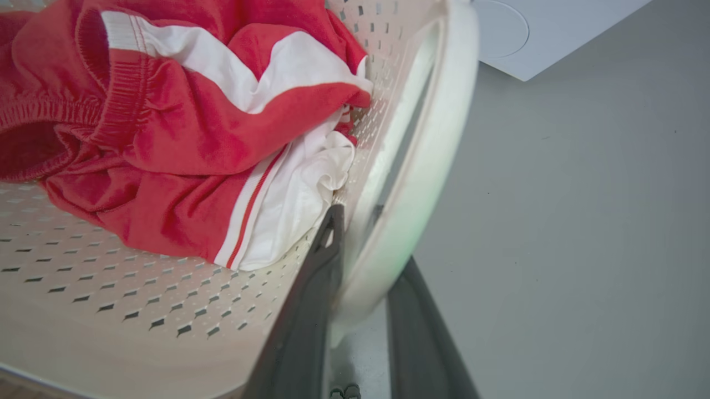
What's the depth to the spot at [261, 118]? Use cm.
17.0cm.
What's the straight distance from the spot at [140, 309] over to the spot at [184, 40]? Use cm.
16.5cm.
Estimate the camera's range to the spot at [244, 316]. Use cm.
15.8cm.
The spot at [61, 202] — depth? Use cm.
18.5cm.
Is the spot at [184, 40] or the spot at [140, 309] the nearer one?
The spot at [140, 309].
How far does the spot at [70, 270] lie from the point of view of this shot? Use cm.
15.2cm.
Checking: how far is the spot at [51, 291] from my camera right now? Use cm.
13.6cm.
